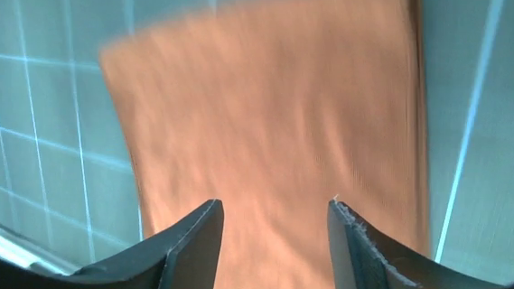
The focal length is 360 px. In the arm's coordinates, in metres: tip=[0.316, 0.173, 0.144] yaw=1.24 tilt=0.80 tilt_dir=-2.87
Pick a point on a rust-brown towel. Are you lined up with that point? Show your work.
Rust-brown towel: at (274, 106)
Going straight down, the gripper lands at: (365, 153)
Gap right in the image: about -0.074 m
Gap up in the image: about 0.031 m
Image right, in the arm's axes = (cos(yaw), sin(yaw)) = (cos(1.24), sin(1.24)) = (0.325, 0.946)
Image up, in the arm's axes = (-sin(yaw), cos(yaw)) = (-0.946, 0.325)
Move = gap right * image right + gap up * image up = -0.074 * (0.325, 0.946) + 0.031 * (-0.946, 0.325) = (-0.053, -0.060) m
New position = tip + move = (0.316, 0.173) + (-0.053, -0.060) = (0.263, 0.113) m
Length of the move = sqrt((-0.053)^2 + (-0.060)^2) = 0.080 m
Lined up (within 0.02 m)? 0.080 >= 0.02, so no
